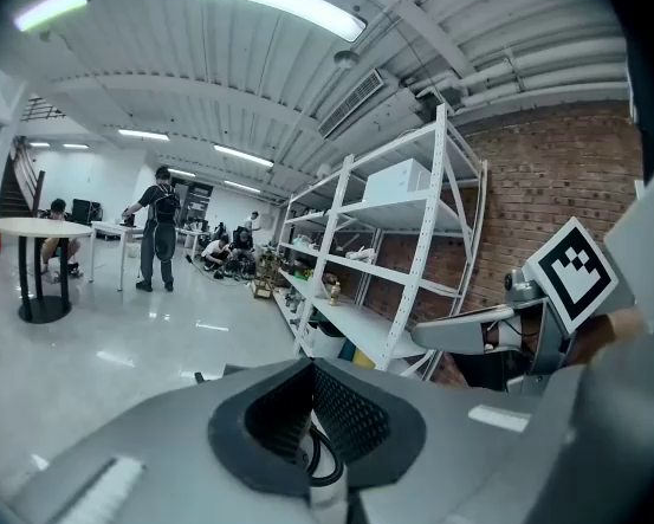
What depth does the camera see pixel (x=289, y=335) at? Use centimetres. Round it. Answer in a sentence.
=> Pixel (x=289, y=335) has a depth from the camera of 193 centimetres.
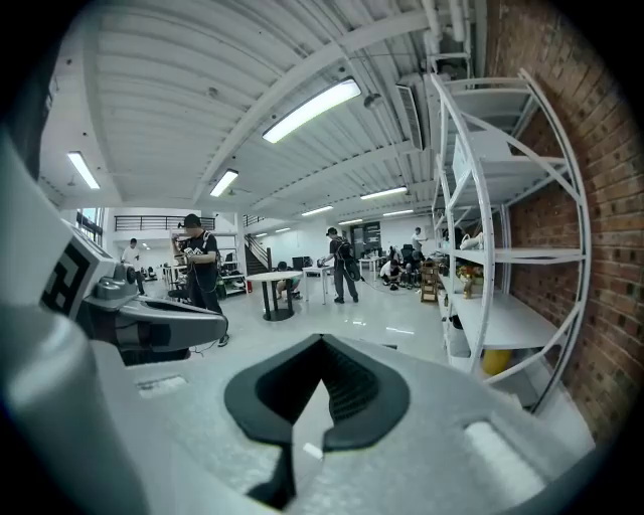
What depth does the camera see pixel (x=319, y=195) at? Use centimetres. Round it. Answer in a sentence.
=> Pixel (x=319, y=195) has a depth from the camera of 442 centimetres.
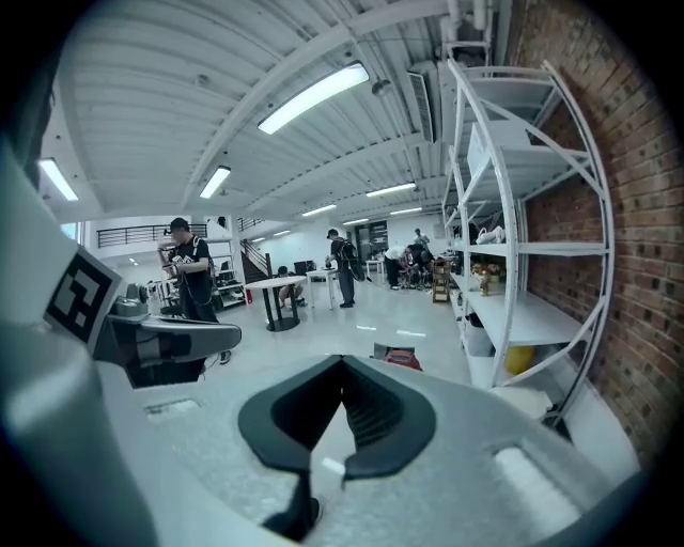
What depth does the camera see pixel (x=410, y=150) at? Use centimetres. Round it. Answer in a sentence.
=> Pixel (x=410, y=150) has a depth from the camera of 249 centimetres.
